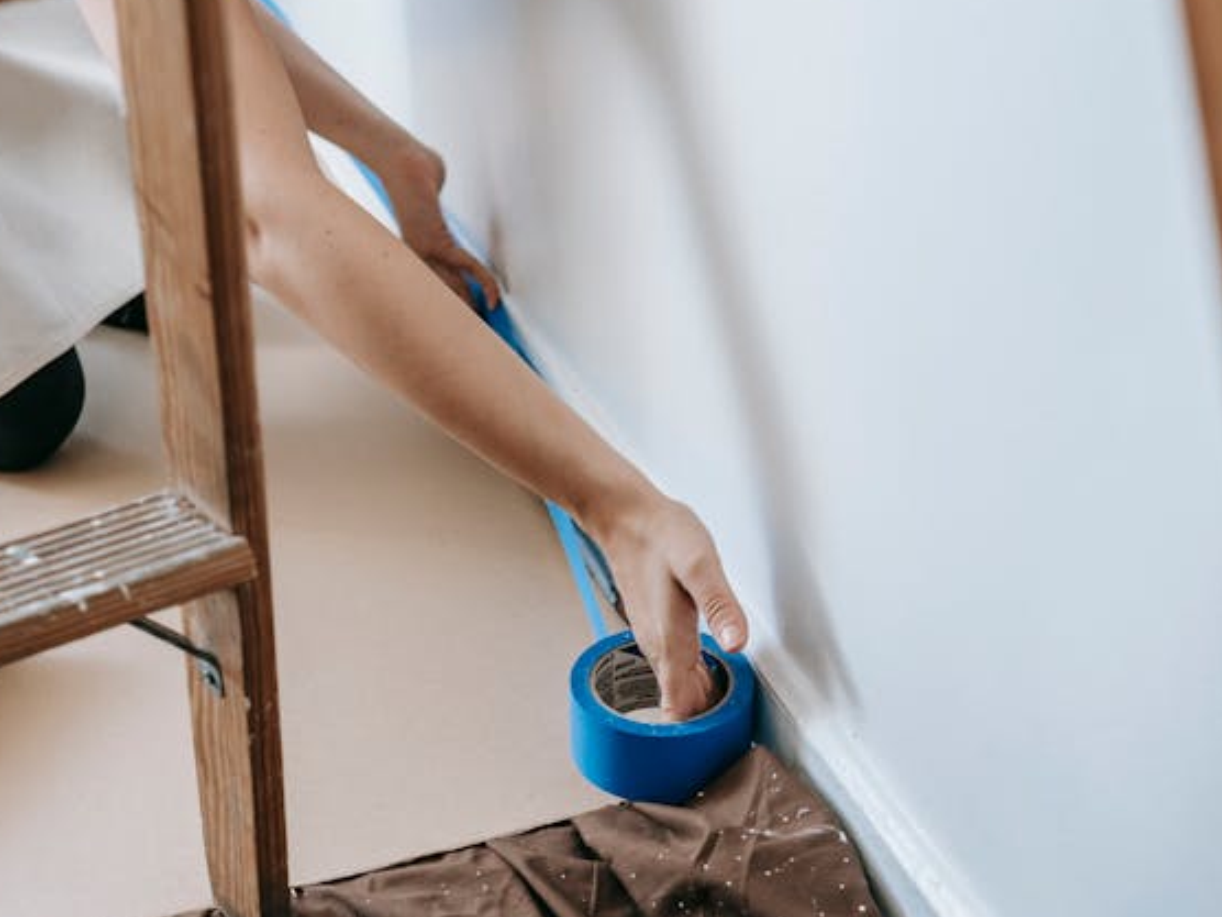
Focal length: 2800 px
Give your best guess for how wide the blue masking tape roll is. 0.10m.
